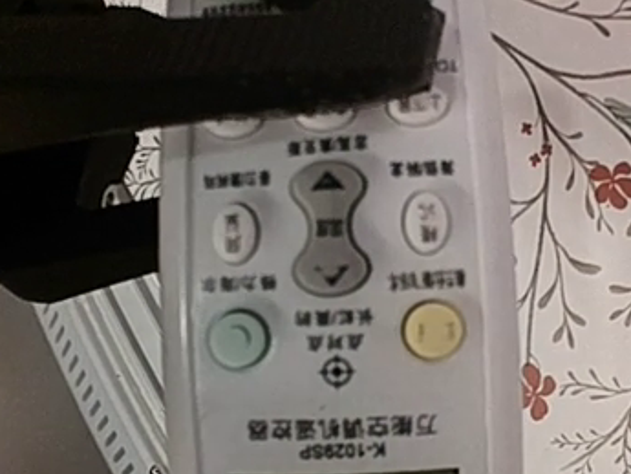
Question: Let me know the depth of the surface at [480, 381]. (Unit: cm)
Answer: Around 7.6 centimeters.

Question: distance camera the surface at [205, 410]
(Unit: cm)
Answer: It's about 8.0 centimeters away.

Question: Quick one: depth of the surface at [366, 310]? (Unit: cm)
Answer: Roughly 7.9 centimeters.

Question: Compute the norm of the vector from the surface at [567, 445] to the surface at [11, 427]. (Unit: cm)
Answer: 43.2 centimeters or so.

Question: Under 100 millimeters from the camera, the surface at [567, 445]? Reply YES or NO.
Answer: NO.

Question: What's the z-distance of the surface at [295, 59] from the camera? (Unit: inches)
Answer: It's roughly 2.8 inches from the lens.

